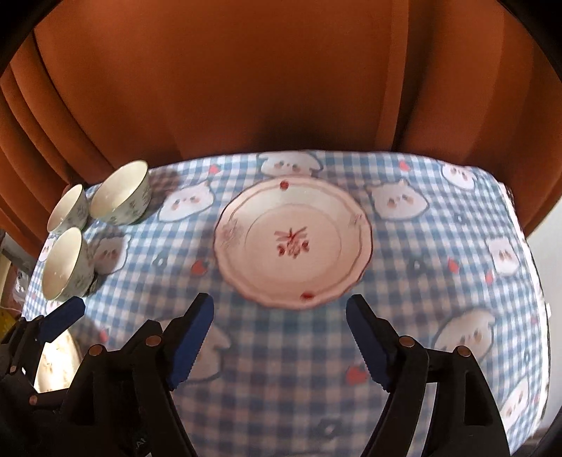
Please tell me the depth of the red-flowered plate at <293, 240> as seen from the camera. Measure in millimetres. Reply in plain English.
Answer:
Along the camera's viewing axis, the red-flowered plate at <293, 240> is 258 millimetres out.
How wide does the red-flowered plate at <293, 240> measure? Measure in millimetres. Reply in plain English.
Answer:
The real width of the red-flowered plate at <293, 240> is roughly 173 millimetres.
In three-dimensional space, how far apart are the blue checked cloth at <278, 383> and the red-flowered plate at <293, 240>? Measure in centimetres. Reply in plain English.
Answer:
A string stretched from the blue checked cloth at <278, 383> to the red-flowered plate at <293, 240> would measure 16 centimetres.
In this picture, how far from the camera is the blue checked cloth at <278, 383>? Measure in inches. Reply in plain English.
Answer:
The blue checked cloth at <278, 383> lies at roughly 7 inches from the camera.
